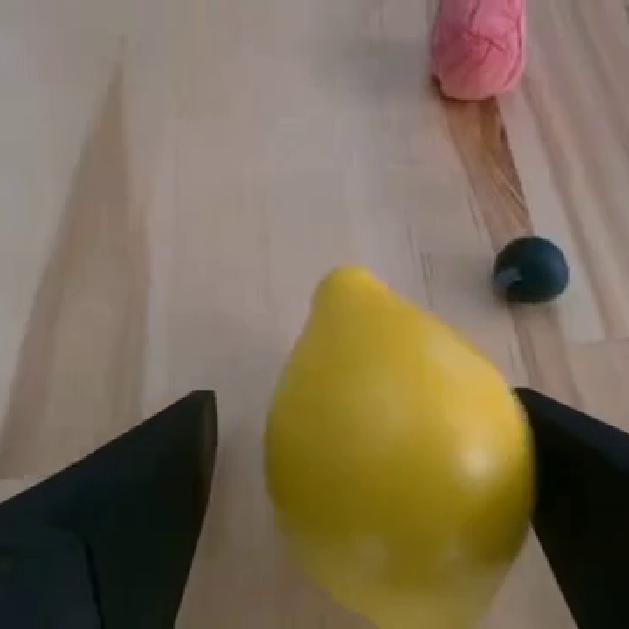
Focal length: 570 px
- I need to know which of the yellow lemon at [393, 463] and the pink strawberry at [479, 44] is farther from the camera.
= pink strawberry
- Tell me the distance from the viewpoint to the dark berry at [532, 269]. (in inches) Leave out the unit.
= 5
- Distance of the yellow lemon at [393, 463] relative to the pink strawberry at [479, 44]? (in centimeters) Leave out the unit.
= 11
